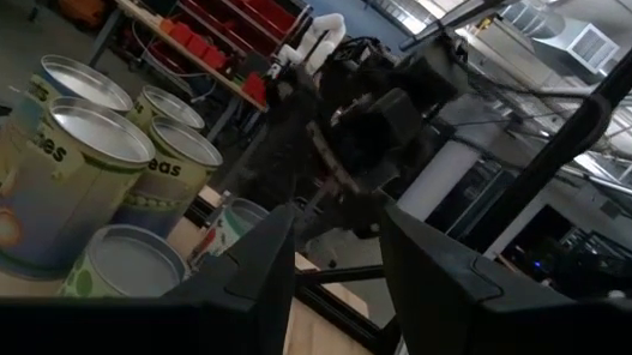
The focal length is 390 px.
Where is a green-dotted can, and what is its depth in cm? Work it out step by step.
Pixel: (130, 265)
Edge pixels: (76, 261), (184, 261)
Apparent span = 184 − 76 = 108 px
Physical span ≈ 6.4 cm
Depth = focal length × physical span / apparent span = 390 × 6.4 / 108 = 23.1 cm
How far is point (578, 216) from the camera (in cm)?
439.0
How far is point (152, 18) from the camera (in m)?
2.965
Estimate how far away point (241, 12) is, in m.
3.572
